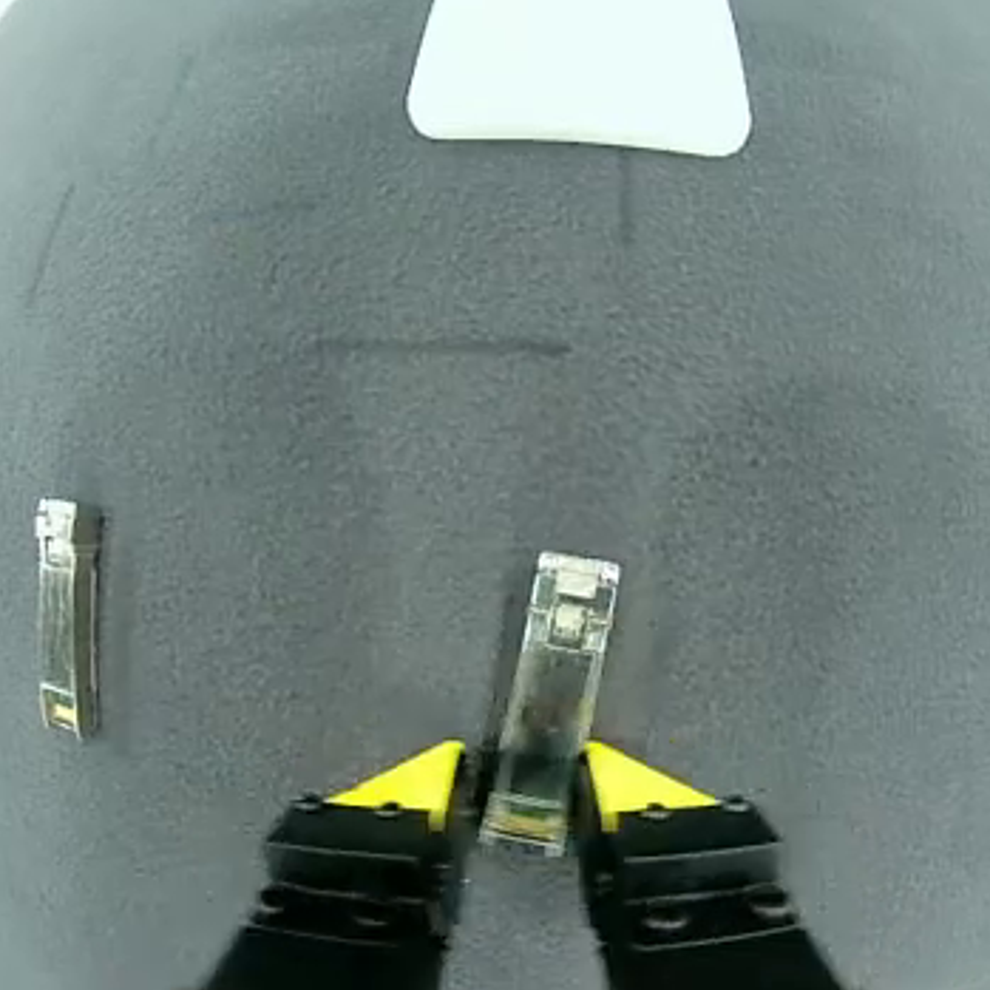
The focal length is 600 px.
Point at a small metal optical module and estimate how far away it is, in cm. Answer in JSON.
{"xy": [546, 685], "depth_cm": 10.3}
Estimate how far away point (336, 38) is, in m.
0.12
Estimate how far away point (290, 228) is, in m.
0.12
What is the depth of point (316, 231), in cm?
11.5
